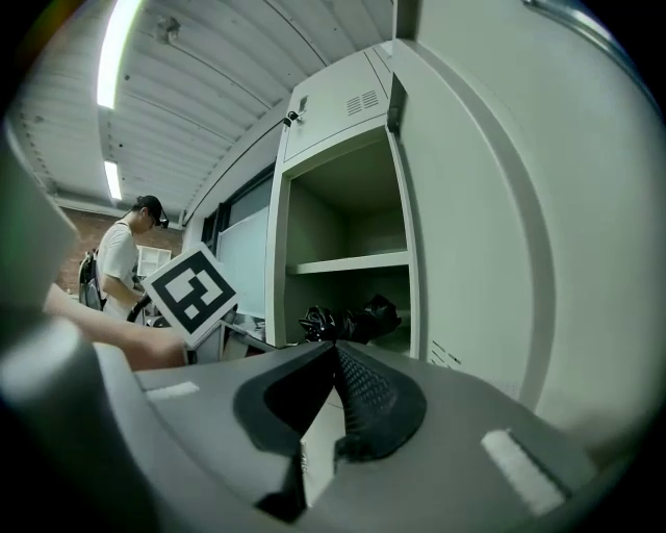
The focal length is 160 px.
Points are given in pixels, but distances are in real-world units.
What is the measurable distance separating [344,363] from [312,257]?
36.2cm

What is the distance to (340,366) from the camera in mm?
94

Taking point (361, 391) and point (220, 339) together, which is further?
point (220, 339)

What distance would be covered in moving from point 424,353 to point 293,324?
0.909 ft

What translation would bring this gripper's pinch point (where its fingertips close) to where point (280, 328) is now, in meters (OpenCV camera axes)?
(-0.100, 0.073, 0.180)

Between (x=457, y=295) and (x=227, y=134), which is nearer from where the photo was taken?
(x=457, y=295)

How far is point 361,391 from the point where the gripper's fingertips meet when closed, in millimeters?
44

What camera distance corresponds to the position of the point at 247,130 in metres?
1.39

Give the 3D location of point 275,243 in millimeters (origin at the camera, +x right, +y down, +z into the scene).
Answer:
(-119, -41, 298)

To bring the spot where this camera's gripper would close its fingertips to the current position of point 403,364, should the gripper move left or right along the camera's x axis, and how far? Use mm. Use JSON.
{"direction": "right", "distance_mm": 42}

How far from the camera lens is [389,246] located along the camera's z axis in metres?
0.57

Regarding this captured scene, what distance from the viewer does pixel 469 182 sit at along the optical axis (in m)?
0.07

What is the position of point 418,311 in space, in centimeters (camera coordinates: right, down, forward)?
(9.3, 5.3, 16.0)

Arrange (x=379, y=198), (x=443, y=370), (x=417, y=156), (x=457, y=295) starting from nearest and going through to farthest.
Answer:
(x=443, y=370) → (x=457, y=295) → (x=417, y=156) → (x=379, y=198)

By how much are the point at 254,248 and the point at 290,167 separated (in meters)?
1.66

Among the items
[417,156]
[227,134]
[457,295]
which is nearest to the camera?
[457,295]

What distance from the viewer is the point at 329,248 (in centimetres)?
51.5

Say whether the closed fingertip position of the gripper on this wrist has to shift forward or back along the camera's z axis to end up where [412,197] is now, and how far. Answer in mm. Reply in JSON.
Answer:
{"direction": "forward", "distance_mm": 71}

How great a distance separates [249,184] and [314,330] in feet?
8.02

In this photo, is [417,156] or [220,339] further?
[417,156]

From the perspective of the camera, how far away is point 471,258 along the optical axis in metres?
0.08

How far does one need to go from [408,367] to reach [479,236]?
0.08 meters

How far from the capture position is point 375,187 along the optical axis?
0.40 meters

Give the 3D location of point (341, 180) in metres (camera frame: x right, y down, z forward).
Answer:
(0.016, -0.207, 0.364)

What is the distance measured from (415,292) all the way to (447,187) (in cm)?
11.1

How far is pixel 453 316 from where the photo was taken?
0.341 ft

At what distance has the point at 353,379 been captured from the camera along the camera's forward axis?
80 millimetres
